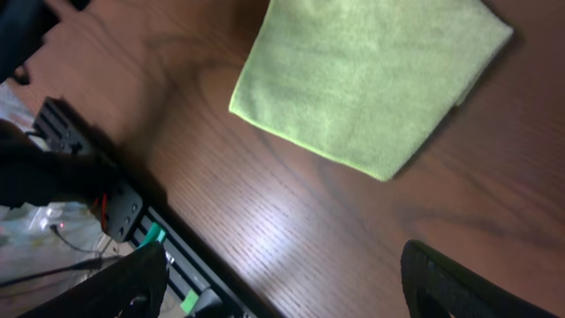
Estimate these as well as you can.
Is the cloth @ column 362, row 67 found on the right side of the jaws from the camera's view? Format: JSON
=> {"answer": true}
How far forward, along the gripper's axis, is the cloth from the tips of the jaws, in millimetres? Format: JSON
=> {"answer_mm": 217}
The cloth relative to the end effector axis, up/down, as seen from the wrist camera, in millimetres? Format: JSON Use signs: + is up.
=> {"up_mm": 36}
